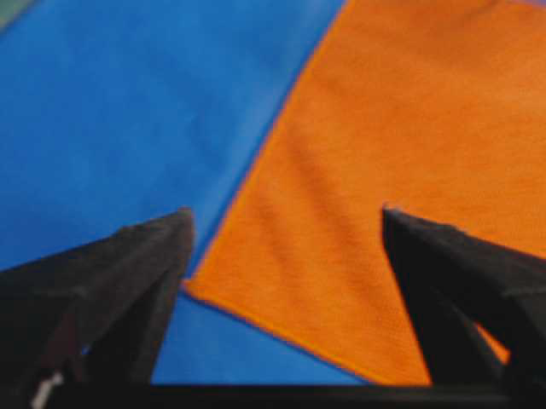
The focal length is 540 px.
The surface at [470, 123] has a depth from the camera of 32 centimeters.
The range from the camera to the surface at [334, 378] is 25 centimeters.
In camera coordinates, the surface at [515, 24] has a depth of 36 centimeters.
